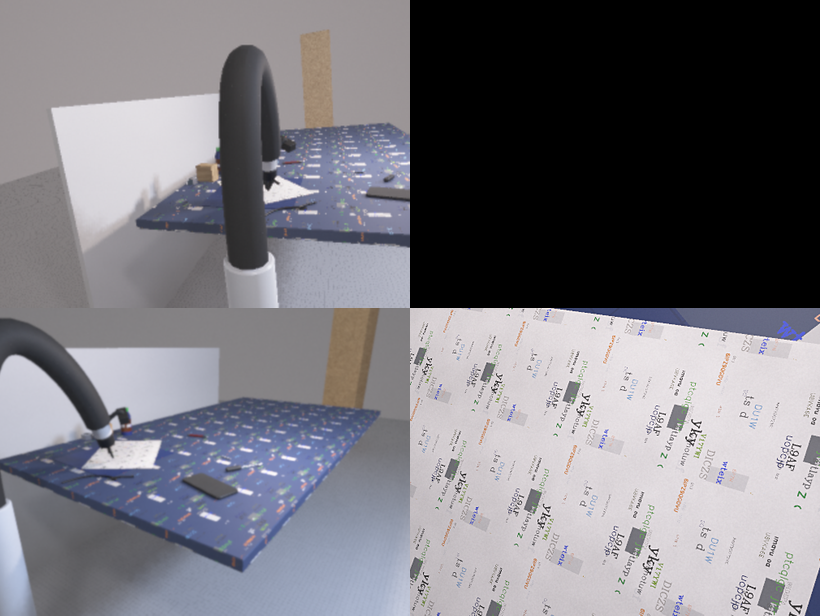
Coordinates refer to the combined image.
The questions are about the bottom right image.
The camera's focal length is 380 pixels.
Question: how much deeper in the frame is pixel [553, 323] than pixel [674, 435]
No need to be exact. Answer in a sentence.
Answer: The depth of pixel [553, 323] exceeds that of pixel [674, 435] by 4 cm.

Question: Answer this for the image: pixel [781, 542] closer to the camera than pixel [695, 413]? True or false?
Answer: true

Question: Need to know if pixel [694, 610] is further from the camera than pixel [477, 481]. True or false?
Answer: false

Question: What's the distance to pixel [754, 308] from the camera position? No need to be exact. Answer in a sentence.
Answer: The image puts pixel [754, 308] at a depth of 15 cm.

